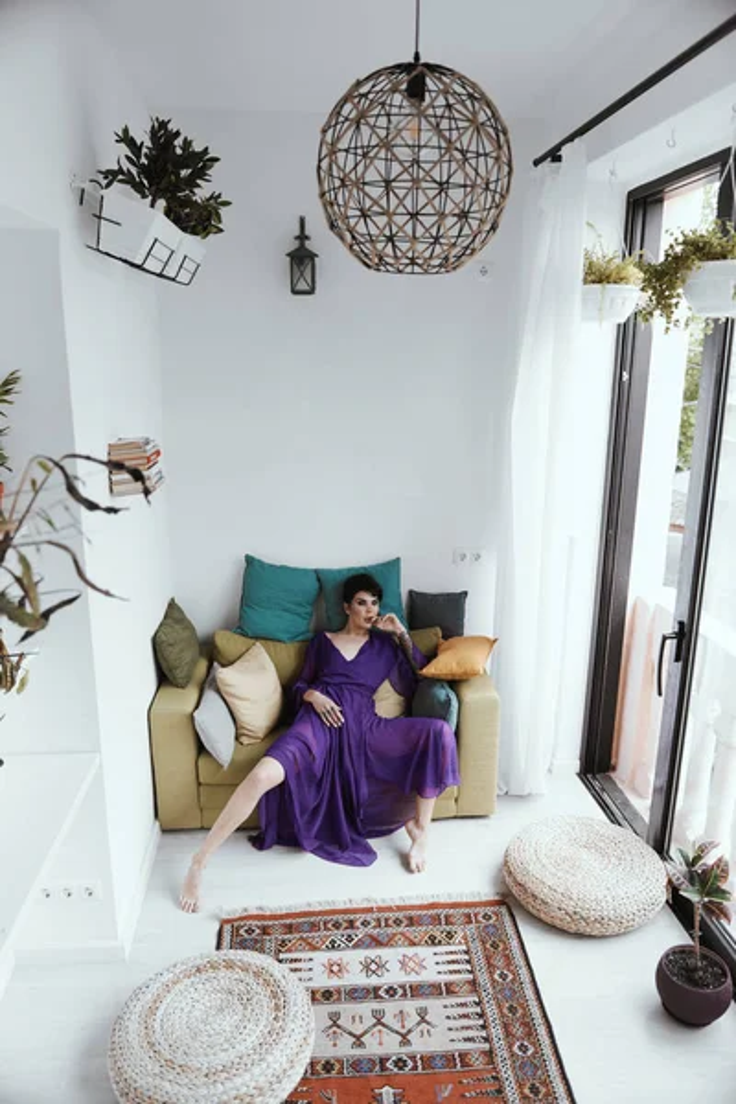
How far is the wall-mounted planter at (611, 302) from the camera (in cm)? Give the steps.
Edge pixels: (581, 298), (640, 298)
Physical span ≈ 21.5 cm
Apparent span = 640 - 581 = 59 px
Focal length ≈ 830 px
Depth = focal length * physical span / apparent span = 830 * 21.5 / 59 = 302.5 cm
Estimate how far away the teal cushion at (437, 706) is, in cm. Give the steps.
Edge pixels: (413, 694), (459, 710)
Physical span ≈ 20.1 cm
Apparent span = sqrt((459 - 413)^2 + (710 - 694)^2) = 49 px
Depth = focal length * physical span / apparent span = 830 * 20.1 / 49 = 340.5 cm
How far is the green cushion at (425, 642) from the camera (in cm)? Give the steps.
Edge pixels: (409, 636), (441, 636)
Physical span ≈ 14.4 cm
Apparent span = 441 - 409 = 32 px
Depth = focal length * physical span / apparent span = 830 * 14.4 / 32 = 373.5 cm
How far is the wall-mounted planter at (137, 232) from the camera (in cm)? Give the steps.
Edge pixels: (92, 213), (178, 247)
Physical span ≈ 26.9 cm
Apparent span = sqrt((178 - 92)^2 + (247 - 213)^2) = 92 px
Depth = focal length * physical span / apparent span = 830 * 26.9 / 92 = 242.7 cm
